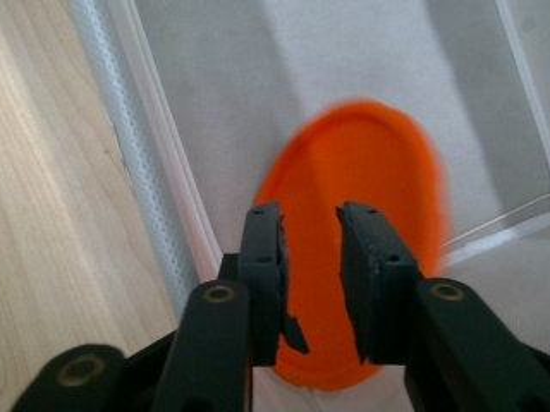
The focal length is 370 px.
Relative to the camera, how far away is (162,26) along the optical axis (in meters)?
0.257

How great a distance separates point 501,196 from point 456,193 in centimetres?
3.7

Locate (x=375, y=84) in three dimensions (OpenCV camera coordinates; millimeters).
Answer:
(75, -90, 276)

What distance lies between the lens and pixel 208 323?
6.2 cm

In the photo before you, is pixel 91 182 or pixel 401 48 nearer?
pixel 91 182

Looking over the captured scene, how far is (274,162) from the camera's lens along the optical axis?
26.7 centimetres

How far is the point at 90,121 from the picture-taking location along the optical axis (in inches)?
10.00

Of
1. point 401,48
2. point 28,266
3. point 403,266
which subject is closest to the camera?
point 403,266

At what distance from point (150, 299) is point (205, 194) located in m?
0.082

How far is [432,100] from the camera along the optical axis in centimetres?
28.0

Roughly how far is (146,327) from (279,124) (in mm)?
170

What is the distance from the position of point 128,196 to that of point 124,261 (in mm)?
45

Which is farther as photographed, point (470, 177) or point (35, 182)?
point (470, 177)

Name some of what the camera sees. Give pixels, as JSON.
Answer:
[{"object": "orange round plate", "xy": [365, 163]}]

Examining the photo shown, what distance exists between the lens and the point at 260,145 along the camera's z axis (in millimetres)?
266

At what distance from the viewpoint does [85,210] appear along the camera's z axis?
0.832ft

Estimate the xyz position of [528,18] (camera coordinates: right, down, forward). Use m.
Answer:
(0.190, -0.141, 0.275)

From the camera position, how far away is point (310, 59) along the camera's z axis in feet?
0.886
